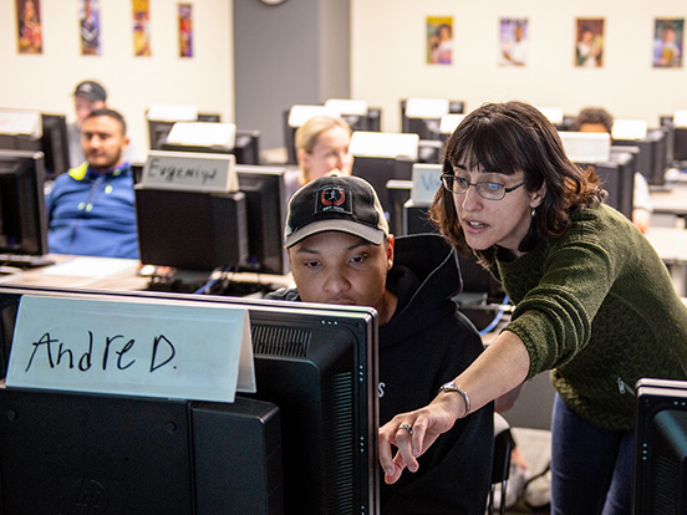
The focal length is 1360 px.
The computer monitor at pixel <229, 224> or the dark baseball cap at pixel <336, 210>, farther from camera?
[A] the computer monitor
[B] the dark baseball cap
[A] the computer monitor

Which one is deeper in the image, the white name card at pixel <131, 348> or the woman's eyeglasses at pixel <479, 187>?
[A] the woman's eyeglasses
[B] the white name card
[A] the woman's eyeglasses

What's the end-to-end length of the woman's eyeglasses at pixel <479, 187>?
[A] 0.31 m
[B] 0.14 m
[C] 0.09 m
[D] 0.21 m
[B] 0.14 m

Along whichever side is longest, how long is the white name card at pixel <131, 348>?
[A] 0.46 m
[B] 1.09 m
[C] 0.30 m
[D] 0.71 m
[C] 0.30 m

